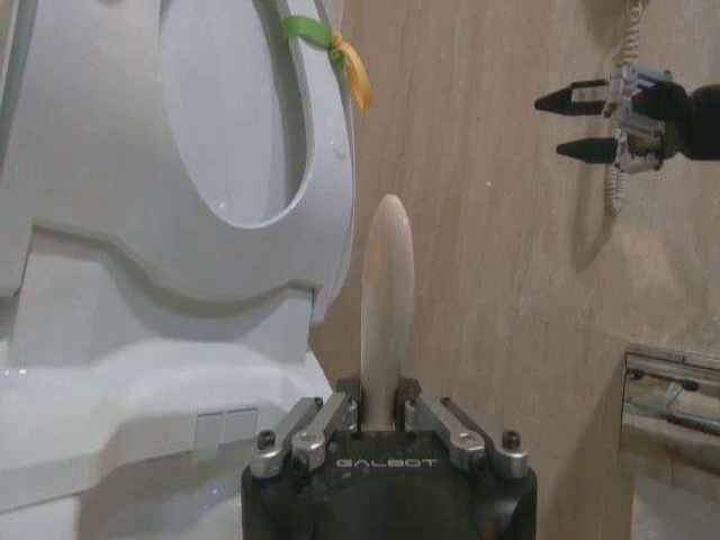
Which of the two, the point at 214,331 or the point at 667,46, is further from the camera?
point at 667,46

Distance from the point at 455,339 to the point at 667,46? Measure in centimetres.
52.2

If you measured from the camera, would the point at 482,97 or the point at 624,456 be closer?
point at 624,456

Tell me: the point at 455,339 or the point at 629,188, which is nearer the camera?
point at 629,188

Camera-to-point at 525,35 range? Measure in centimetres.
74.2

